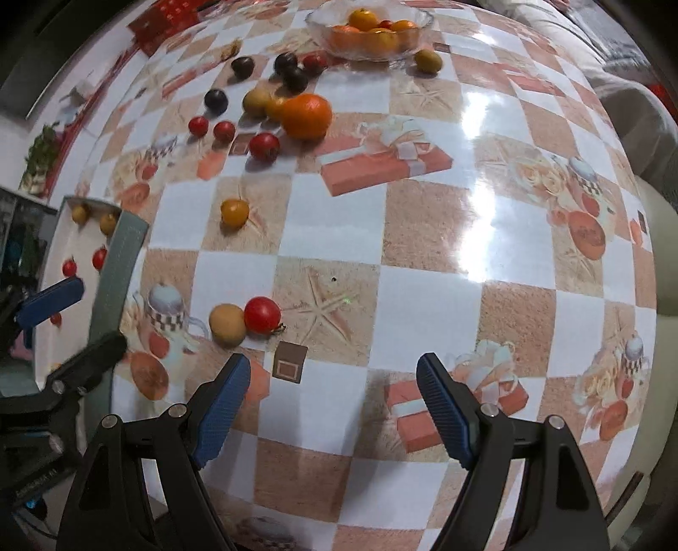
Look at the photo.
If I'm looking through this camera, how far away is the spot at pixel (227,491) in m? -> Looks like 0.150 meters.
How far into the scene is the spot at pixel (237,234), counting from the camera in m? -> It's about 0.176 meters away.
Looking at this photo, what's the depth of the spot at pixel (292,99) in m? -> Depth: 0.152 meters.
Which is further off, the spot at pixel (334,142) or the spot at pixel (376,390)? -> The spot at pixel (334,142) lies farther out.
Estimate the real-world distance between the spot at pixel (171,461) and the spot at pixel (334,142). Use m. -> Straight line: 0.206 meters.
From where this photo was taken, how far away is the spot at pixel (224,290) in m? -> Approximately 0.172 meters.
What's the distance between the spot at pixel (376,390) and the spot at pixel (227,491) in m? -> It comes to 0.149 meters.
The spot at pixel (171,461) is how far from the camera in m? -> Looks like 0.047 meters.
